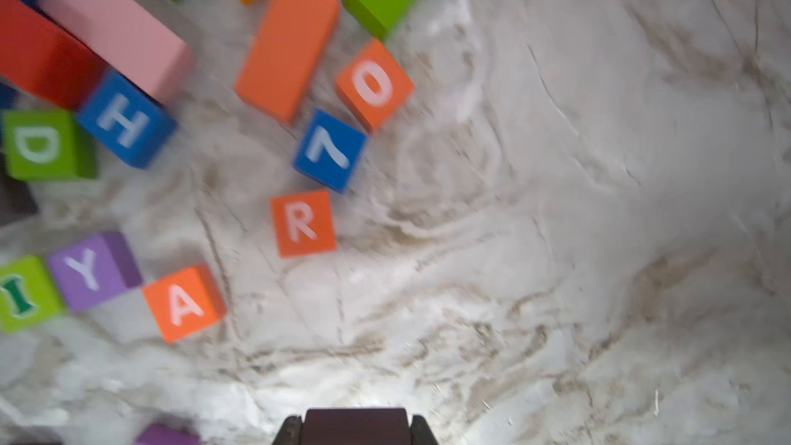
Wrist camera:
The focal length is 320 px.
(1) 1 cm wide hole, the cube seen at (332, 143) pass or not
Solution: no
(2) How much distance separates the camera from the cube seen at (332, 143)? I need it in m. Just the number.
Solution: 0.157
